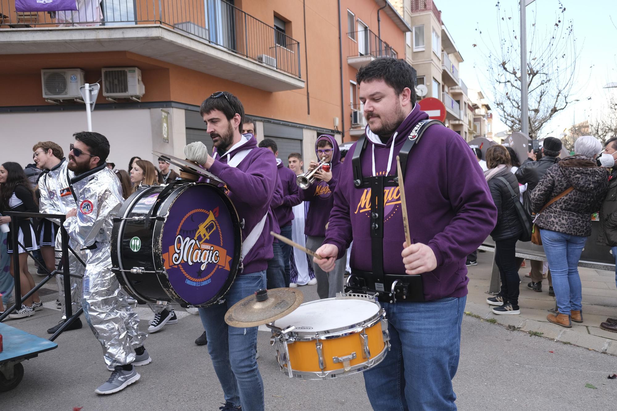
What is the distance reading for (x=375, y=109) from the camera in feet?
6.84

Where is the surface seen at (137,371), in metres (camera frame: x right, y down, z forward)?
(-1.54, 1.50, 4.08)

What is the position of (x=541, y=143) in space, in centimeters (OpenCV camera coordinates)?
(573, -153, 1115)

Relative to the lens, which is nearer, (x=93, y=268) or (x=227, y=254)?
(x=227, y=254)

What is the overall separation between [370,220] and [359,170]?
0.26 meters

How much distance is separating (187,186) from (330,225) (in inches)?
31.1

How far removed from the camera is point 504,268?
5340mm

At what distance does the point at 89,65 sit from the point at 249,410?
9965 mm

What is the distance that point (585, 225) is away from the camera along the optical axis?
4801 mm

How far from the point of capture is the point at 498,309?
17.9 feet

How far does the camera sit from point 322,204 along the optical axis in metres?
4.74

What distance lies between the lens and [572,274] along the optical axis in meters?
4.96

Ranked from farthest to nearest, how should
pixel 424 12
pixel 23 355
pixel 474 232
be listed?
1. pixel 424 12
2. pixel 23 355
3. pixel 474 232

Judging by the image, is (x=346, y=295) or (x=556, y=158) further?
(x=556, y=158)

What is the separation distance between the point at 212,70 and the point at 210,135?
959 cm

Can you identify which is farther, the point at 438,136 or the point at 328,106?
the point at 328,106

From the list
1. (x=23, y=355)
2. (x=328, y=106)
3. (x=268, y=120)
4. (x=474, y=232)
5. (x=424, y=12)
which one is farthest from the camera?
(x=424, y=12)

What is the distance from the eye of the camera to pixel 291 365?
76.2 inches

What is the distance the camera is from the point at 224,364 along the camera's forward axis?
2.85 meters

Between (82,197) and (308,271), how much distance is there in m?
4.37

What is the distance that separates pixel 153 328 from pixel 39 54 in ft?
25.3

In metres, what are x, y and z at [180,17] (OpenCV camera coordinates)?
(-3.15, -4.64, 11.19)

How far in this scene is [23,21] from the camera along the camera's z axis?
32.2 ft
